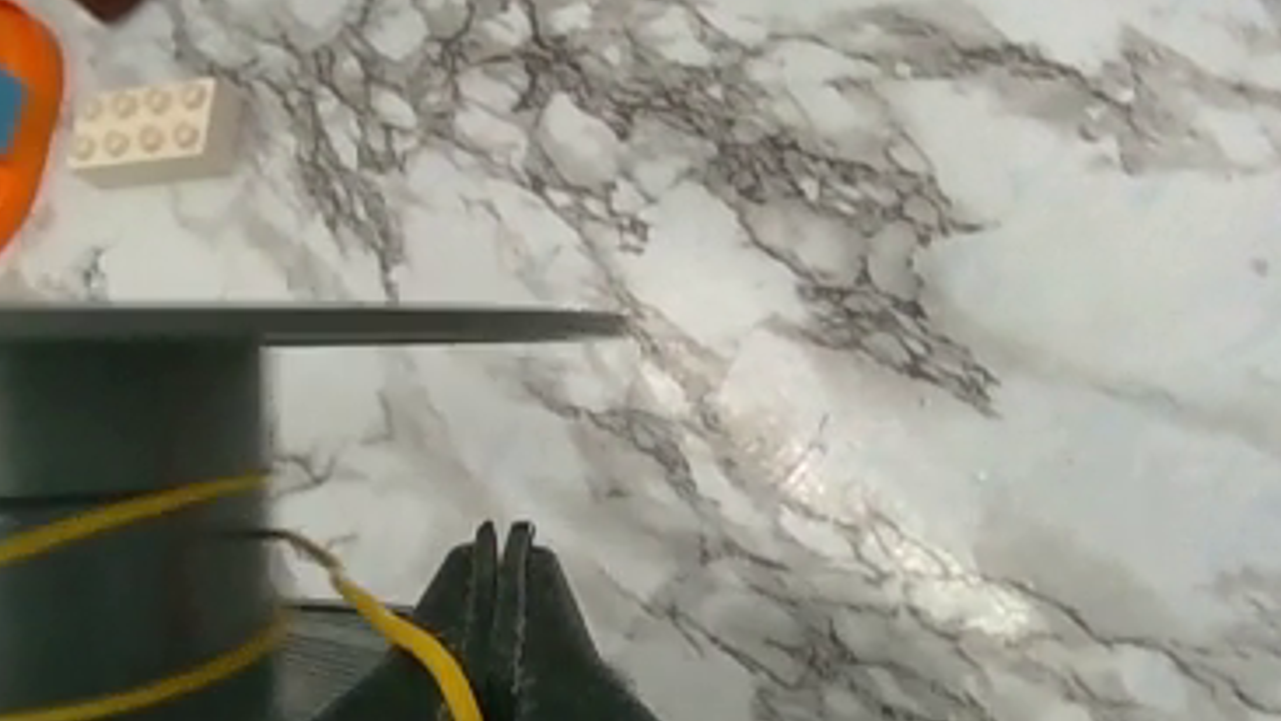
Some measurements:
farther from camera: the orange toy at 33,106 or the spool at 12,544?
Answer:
the orange toy
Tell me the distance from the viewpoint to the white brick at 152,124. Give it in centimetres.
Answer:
51.4 centimetres
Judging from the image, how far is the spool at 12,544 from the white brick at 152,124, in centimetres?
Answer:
35.1 centimetres
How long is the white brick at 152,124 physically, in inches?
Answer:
2.8 inches
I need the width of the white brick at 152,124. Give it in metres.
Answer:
0.037 metres
